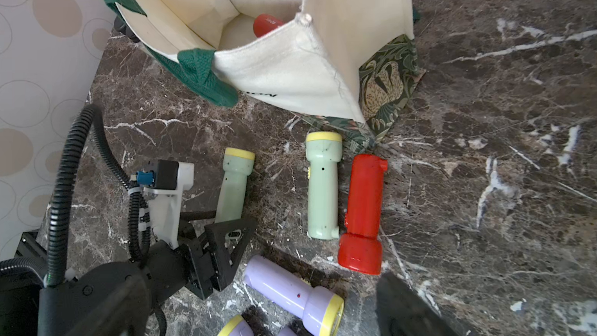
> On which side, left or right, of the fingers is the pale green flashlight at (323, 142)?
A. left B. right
B. right
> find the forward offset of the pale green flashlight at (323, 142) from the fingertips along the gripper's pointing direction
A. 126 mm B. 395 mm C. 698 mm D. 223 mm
D. 223 mm
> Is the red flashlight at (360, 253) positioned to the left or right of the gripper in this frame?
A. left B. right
B. right
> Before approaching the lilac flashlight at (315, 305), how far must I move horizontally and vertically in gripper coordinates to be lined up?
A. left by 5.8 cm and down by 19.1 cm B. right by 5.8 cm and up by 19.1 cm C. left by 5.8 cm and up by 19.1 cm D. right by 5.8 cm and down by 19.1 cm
D. right by 5.8 cm and down by 19.1 cm
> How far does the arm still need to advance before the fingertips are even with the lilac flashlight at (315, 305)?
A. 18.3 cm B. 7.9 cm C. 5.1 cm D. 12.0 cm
D. 12.0 cm
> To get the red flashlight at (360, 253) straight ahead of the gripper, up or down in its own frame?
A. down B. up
A. down
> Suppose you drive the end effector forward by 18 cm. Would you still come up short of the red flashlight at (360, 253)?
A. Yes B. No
B. No
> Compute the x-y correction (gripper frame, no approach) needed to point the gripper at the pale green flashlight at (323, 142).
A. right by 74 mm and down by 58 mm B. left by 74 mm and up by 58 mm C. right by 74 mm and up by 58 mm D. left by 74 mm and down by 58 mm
A. right by 74 mm and down by 58 mm
